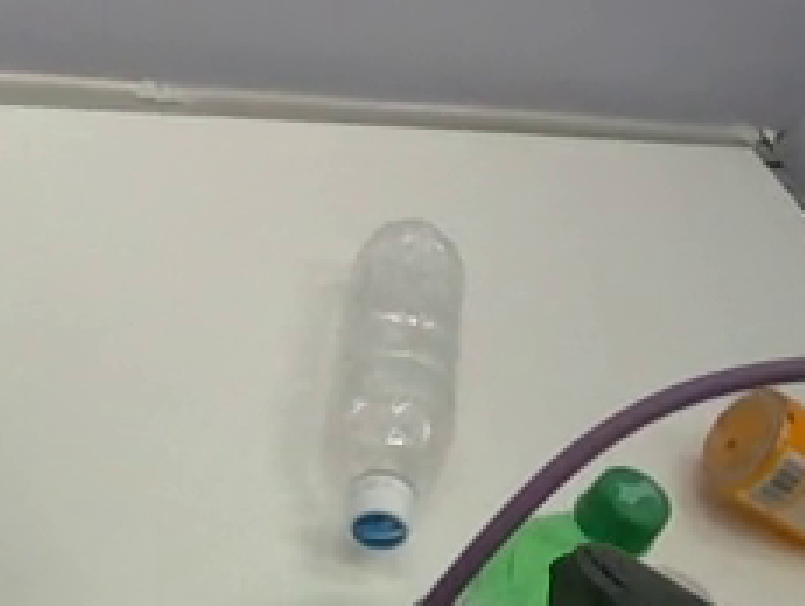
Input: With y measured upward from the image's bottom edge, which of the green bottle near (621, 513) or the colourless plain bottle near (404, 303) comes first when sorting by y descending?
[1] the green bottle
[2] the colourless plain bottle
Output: [2] the colourless plain bottle
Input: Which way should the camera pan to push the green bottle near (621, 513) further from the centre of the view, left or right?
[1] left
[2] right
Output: [1] left
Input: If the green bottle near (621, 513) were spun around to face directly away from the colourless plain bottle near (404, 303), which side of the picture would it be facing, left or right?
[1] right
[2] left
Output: [1] right
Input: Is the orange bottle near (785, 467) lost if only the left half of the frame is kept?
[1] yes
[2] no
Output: [1] yes
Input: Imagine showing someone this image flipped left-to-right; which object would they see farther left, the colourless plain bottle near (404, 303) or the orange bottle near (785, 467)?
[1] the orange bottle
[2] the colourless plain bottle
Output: [1] the orange bottle
